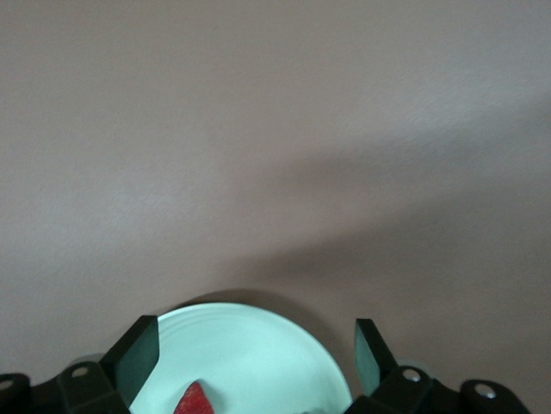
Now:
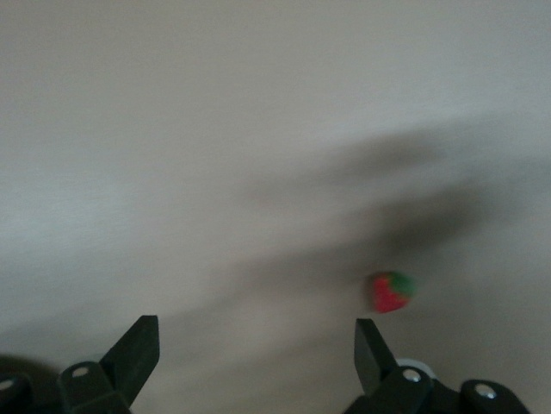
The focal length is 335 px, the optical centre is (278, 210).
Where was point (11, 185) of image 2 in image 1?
[253, 122]
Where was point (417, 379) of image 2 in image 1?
on the gripper
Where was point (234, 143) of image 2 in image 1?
[465, 66]
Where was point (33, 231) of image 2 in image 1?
[274, 167]
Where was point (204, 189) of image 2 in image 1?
[436, 116]
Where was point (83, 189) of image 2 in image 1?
[320, 122]
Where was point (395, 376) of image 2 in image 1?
on the gripper
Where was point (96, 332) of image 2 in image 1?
[336, 266]
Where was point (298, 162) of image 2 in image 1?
[531, 82]
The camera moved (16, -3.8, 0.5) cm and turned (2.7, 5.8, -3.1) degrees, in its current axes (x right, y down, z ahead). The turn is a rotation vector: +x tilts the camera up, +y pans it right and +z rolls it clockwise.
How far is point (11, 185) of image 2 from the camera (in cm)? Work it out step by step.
Same point in image 1: (253, 122)
Lens distortion: small
With the camera's turn undone = (253, 122) rotated by (-2.7, -5.8, 3.1) degrees = (223, 136)
Shift in x = 223 - 11 = 212 px
Pixels from centre = 223 - 278 = -55 px
Depth = (focal length · move right - pixels from centre · move ahead) / shift = (335 · 16 - (-55) · 0.5) / 212 = (5360 - (-27.5)) / 212 = 5387.5 / 212 = 25.4 cm
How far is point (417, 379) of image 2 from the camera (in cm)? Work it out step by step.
Same point in image 1: it moves with the camera, so can't triangulate
Depth ≈ 10.2 cm
